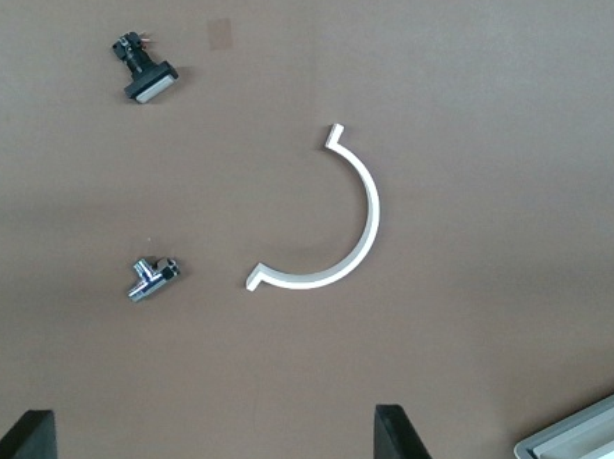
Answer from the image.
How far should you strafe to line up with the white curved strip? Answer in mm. Maybe 20 mm to the right.
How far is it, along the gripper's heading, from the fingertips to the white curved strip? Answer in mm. About 406 mm.
